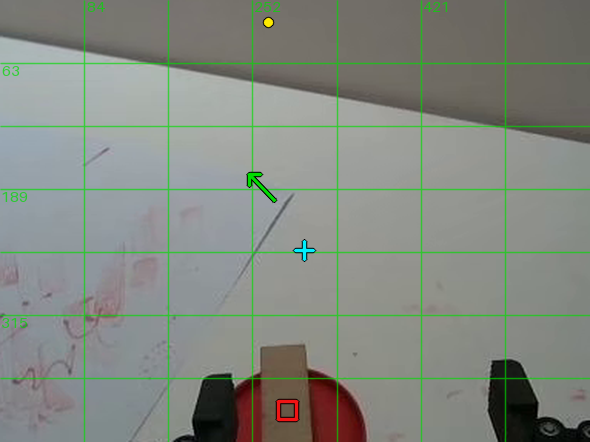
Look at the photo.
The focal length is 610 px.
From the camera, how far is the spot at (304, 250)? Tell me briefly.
The spot at (304, 250) lies at roughly 13.6 inches from the camera.
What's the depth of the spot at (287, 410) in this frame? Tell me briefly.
The spot at (287, 410) is at a depth of 9.6 inches.
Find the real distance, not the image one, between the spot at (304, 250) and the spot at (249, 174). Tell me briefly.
Taking depth into account, the spot at (304, 250) and the spot at (249, 174) are 2.7 inches apart.
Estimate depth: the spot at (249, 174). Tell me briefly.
The spot at (249, 174) lies at roughly 15.2 inches from the camera.
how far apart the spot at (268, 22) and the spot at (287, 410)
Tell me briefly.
The distance separating the spot at (268, 22) and the spot at (287, 410) is roughly 11.7 inches.
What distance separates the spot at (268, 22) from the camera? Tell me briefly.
The depth of the spot at (268, 22) is 17.5 inches.
